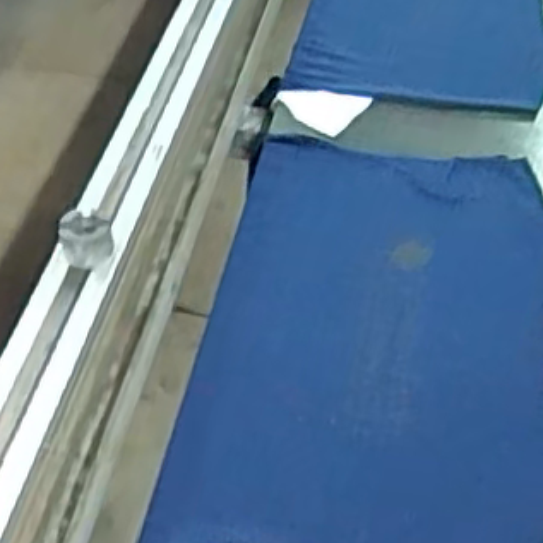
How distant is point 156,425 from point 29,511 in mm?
1159

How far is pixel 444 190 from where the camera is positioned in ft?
2.779

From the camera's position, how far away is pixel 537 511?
24.66 inches

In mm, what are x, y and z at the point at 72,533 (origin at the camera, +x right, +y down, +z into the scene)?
(-123, 163, 620)

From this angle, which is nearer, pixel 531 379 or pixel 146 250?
pixel 531 379

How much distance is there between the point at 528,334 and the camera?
73.2 cm

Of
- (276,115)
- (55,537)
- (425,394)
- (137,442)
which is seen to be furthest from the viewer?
(137,442)

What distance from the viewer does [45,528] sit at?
1.996 feet

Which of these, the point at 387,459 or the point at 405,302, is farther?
the point at 405,302

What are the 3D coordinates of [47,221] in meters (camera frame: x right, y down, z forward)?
(-0.493, -0.109, 2.173)

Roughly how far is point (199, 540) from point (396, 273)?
27.0cm

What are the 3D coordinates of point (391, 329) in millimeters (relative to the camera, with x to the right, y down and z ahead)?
(88, 43, 734)

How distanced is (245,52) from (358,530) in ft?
1.749

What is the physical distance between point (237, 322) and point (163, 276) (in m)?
0.086

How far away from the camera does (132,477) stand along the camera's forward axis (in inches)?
70.63

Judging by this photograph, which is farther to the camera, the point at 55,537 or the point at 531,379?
the point at 531,379

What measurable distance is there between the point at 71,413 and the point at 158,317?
4.62 inches

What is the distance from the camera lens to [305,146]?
34.95 inches

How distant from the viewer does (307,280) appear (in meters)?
0.756

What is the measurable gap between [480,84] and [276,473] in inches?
18.63

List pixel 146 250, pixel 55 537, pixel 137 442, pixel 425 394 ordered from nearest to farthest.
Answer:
pixel 55 537 < pixel 425 394 < pixel 146 250 < pixel 137 442

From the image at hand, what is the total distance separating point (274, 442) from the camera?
656 millimetres

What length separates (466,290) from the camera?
29.86 inches
